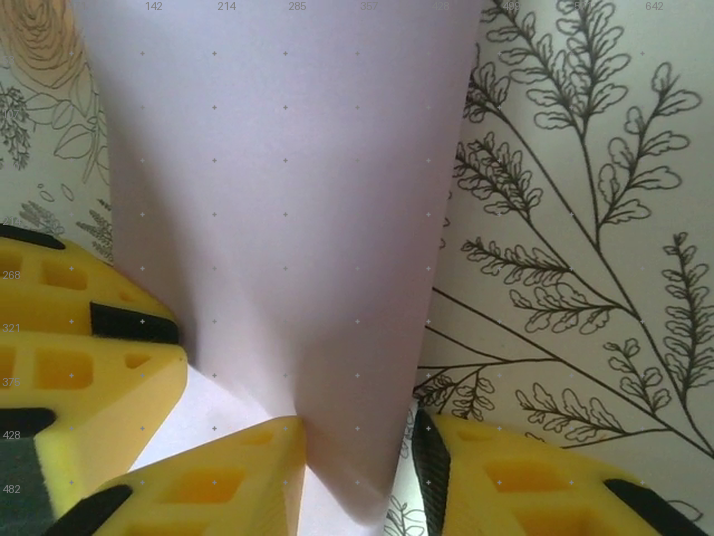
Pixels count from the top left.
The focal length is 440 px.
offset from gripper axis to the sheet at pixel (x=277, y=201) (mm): 18 left, 46 up
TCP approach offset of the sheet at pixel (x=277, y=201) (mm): 17
